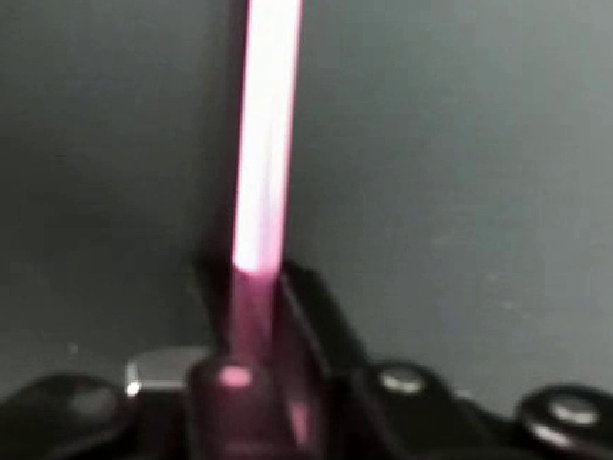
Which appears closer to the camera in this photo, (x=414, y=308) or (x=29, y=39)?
(x=29, y=39)

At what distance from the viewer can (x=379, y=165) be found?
6.92 inches

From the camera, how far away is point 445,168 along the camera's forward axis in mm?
178

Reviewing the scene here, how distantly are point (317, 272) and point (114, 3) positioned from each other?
5.6 centimetres

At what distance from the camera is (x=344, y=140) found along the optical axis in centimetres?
17.3

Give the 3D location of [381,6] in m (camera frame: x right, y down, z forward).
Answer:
(0.011, -0.035, 0.168)

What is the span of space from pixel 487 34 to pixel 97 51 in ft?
0.199

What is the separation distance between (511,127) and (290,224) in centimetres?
3.8

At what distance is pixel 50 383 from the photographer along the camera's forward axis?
120mm

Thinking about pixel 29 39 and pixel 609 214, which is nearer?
pixel 29 39

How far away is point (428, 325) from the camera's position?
186mm

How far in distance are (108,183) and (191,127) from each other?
16 mm

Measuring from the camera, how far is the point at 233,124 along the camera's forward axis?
16.9 centimetres

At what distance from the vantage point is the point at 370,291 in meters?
0.182

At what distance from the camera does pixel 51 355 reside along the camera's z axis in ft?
0.576

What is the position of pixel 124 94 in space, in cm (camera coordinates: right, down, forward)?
(-2.9, -2.2, 16.4)

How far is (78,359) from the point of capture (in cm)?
17.7

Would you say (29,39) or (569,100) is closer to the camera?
(29,39)

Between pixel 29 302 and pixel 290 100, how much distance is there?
0.180 feet

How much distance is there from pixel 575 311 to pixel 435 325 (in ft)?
0.077

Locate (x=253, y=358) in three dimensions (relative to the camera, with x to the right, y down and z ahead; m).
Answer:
(-0.007, 0.018, 0.146)
